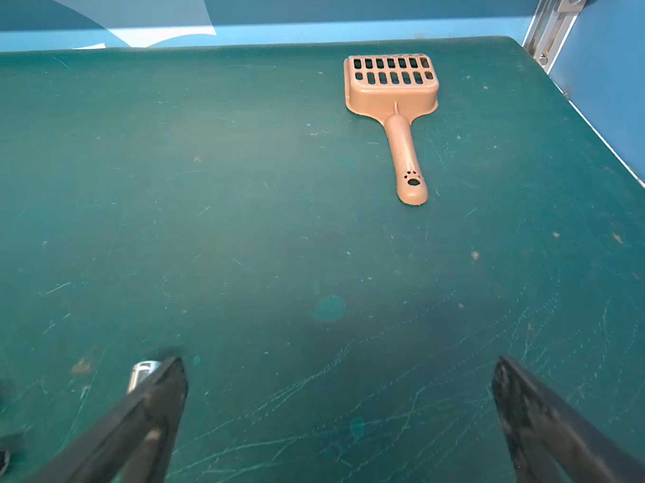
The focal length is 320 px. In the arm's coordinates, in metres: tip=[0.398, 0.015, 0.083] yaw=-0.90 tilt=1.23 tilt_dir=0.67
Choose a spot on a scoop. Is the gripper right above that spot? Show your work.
Scoop: pixel (389, 83)
Where the gripper would land: (333, 439)
Error right in the image ≈ 0.049 m
Error up in the image ≈ 0.248 m
Image right, in the arm's axes = (cos(yaw), sin(yaw)) = (cos(-0.90), sin(-0.90)) = (0.622, -0.783)
Image up, in the arm's axes = (-sin(yaw), cos(yaw)) = (0.783, 0.622)
Move = error right · image right + error up · image up = 0.049 · (0.622, -0.783) + 0.248 · (0.783, 0.622) = (0.225, 0.116) m
Target = tip + move = (0.398, 0.015) + (0.225, 0.116) = (0.623, 0.131) m
Distance to move = √(0.225² + 0.116²) = 0.253 m
Lined up (within 0.02 m)? 0.253 ≥ 0.02, so no
